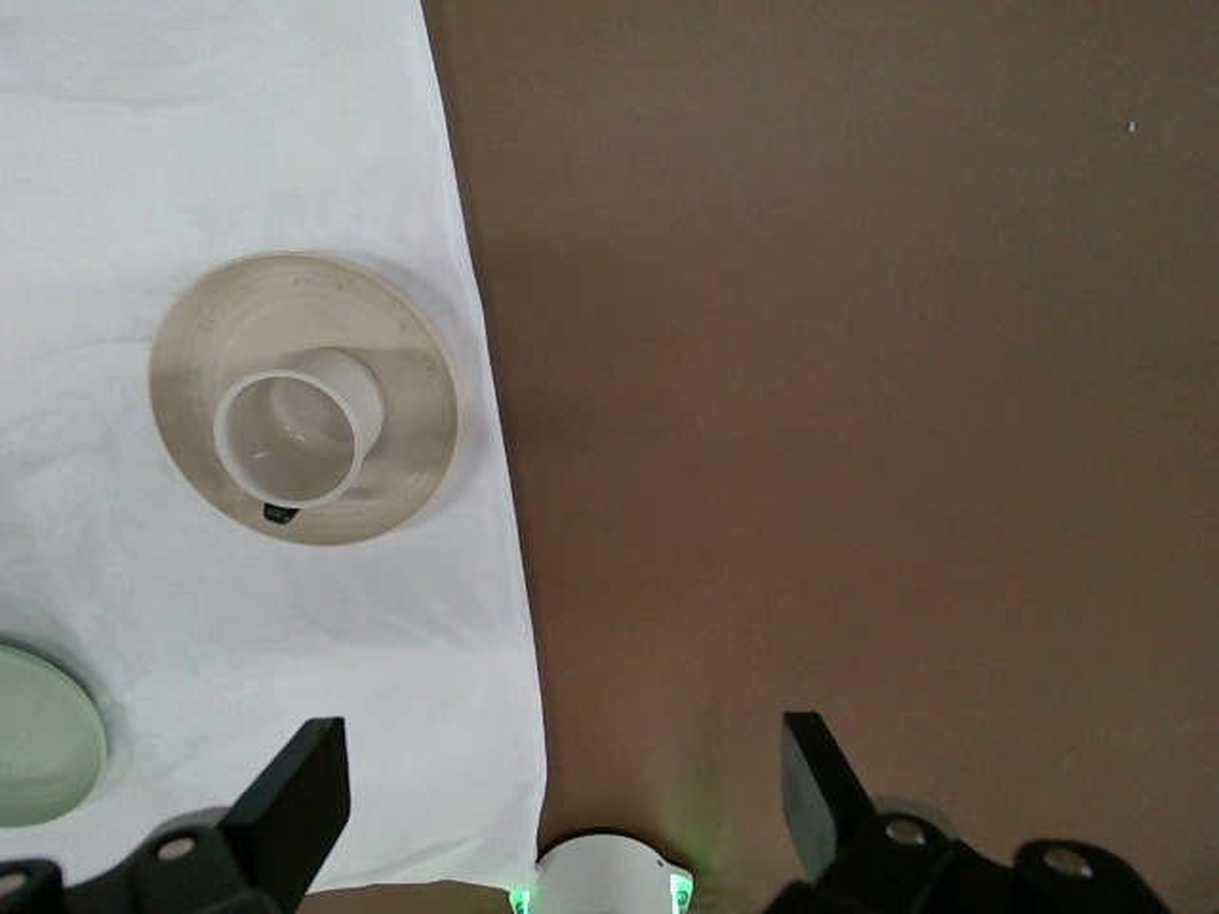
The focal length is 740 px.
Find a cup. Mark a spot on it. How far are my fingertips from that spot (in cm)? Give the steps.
Where the fingertips would meet: at (565, 728), depth ≈ 16.4 cm
Cup: at (298, 423), depth ≈ 56.7 cm
Forward = object depth − fingertip depth = 56.7 − 16.4 = 40.3 cm
Right of the fingertips ≈ -23.3 cm
Down from the fingertips ≈ -8.8 cm
Straight-line distance = √(forward² + right² + down²) = √(40.3² + (-23.3)² + (-8.8)²) = 47.4 cm
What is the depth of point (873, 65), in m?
0.495
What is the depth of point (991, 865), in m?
0.105
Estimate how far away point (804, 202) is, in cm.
52.5
